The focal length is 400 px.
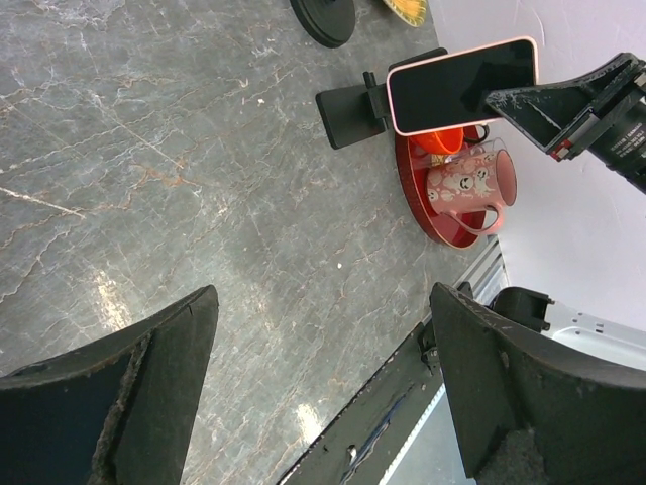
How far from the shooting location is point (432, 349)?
0.588 meters

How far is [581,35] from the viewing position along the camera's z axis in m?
0.647

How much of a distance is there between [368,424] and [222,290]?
26.5 cm

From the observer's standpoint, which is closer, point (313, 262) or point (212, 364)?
point (212, 364)

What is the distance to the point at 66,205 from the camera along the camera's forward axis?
0.269 meters

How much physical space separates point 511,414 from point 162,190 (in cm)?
30.4

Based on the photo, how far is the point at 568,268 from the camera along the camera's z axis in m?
0.797

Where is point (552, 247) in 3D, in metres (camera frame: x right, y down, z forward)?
(0.457, 0.006, 0.801)

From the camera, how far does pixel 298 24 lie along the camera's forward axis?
18.18 inches

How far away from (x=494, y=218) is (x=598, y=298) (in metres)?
0.269

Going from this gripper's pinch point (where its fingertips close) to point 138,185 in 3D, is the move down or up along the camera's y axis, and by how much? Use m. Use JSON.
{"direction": "up", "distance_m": 0.064}

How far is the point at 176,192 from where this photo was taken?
32.9 cm

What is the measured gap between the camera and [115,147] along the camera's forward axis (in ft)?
0.973

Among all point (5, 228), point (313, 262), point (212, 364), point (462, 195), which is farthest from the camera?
point (462, 195)

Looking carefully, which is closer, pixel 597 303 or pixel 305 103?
pixel 305 103

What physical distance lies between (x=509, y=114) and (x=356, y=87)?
21.1 centimetres

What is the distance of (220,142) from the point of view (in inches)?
14.43

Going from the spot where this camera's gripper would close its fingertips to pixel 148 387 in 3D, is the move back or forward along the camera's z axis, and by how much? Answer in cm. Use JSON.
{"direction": "back", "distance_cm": 5.6}

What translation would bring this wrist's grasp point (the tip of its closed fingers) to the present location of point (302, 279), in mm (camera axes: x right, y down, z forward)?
(-27, 19, 277)

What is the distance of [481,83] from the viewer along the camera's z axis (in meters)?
0.396

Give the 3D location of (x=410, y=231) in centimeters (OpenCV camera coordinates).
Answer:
(12.4, -1.9, 60.2)

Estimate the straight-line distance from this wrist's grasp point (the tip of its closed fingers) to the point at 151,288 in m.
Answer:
0.209

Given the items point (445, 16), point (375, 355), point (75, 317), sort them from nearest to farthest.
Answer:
point (75, 317)
point (375, 355)
point (445, 16)

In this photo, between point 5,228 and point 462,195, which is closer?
point 5,228

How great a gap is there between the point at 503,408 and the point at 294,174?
37.0 centimetres

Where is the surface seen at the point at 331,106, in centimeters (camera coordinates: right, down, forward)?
(0.3, -16.7, 48.2)

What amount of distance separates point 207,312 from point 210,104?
27.9 cm
